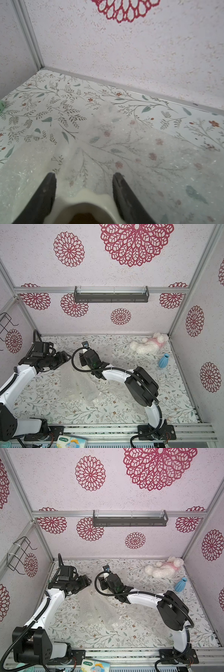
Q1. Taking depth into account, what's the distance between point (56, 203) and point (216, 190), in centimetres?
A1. about 29.2 cm

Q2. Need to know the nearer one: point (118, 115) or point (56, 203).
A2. point (56, 203)

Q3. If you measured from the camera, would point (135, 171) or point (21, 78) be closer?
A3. point (135, 171)

